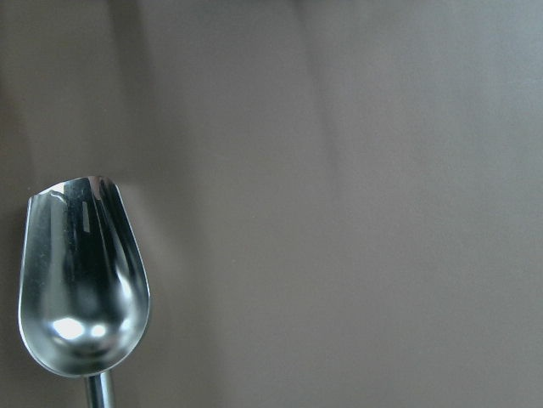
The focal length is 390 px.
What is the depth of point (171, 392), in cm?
32.9
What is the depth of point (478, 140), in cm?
32.8
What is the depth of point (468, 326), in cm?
33.4
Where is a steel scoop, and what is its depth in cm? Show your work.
Location: (83, 293)
Endpoints: (84, 178), (84, 376)
Apparent size = 376 − 178 = 198 px
Physical size ≈ 14.8 cm
Depth = focal length × physical size / apparent size = 390 × 14.8 / 198 = 29.2 cm
